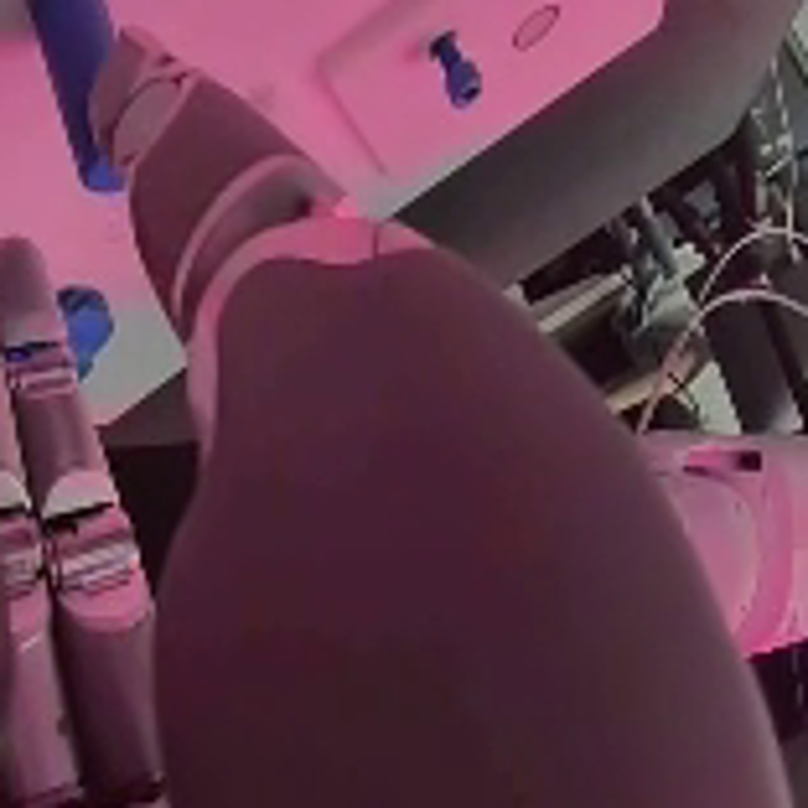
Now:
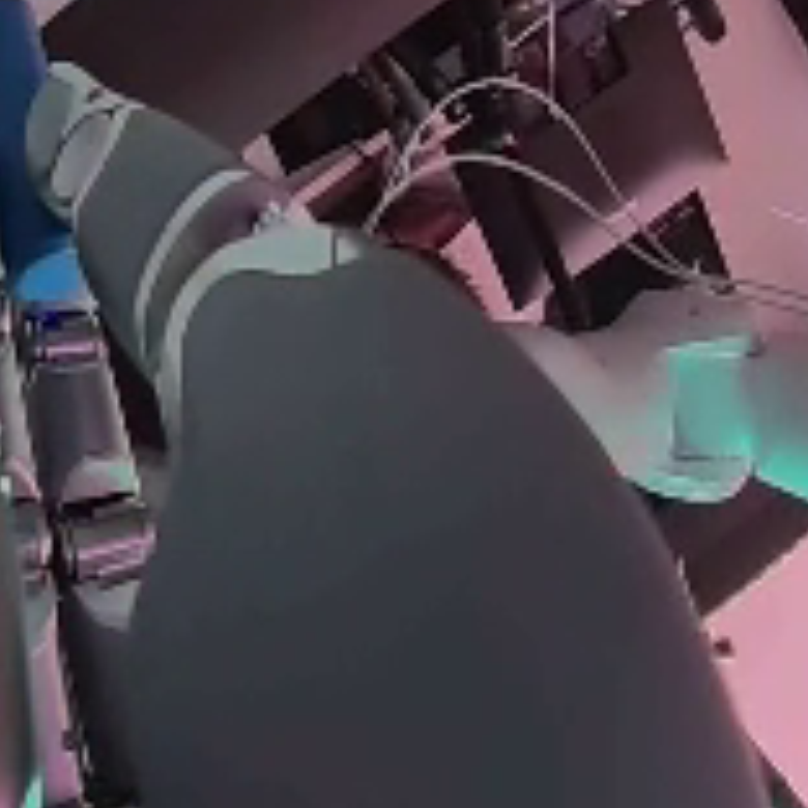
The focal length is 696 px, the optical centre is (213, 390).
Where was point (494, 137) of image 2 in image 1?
[754, 275]
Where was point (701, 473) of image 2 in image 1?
out of view
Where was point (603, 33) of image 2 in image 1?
out of view
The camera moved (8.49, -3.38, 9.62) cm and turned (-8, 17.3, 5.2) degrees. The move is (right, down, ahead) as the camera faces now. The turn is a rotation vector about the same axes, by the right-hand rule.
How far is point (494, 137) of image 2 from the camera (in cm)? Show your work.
Match in image 1: (754, 275)
Lens distortion: too large to triangulate
Depth by eye: about 73.6 cm
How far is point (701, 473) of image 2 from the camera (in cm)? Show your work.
Match in image 1: out of view, so can't triangulate
Depth by eye: about 38.9 cm
